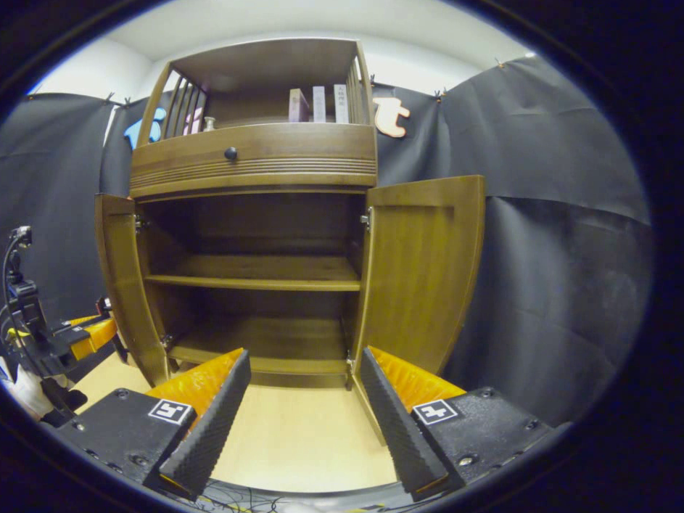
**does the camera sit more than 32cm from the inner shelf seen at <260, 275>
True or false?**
true

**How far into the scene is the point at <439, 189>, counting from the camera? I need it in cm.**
The depth is 23.3cm.

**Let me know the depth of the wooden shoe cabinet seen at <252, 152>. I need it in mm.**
384mm.

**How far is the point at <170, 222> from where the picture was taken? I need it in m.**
Roughly 0.531m from the viewpoint.

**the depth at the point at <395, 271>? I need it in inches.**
Roughly 13.8in from the viewpoint.

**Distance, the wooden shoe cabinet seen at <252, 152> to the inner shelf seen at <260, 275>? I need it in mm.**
The distance is about 317mm.

